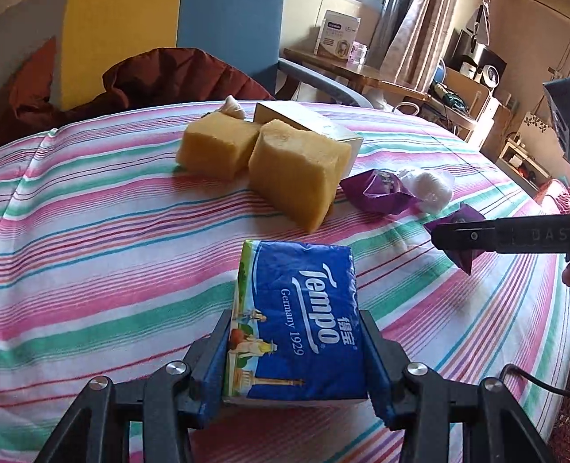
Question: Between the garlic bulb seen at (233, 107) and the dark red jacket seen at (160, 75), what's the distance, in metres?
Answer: Around 0.319 m, point to point.

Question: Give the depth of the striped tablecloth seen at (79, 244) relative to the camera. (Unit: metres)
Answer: Its depth is about 0.138 m.

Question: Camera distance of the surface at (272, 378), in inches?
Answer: 3.3 in, roughly.

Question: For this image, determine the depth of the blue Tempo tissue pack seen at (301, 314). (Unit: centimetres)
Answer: 10.1 cm.

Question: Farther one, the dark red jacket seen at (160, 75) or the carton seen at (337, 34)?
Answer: The carton, I'd say.

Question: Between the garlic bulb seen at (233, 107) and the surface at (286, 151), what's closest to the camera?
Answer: The surface at (286, 151) is closest.

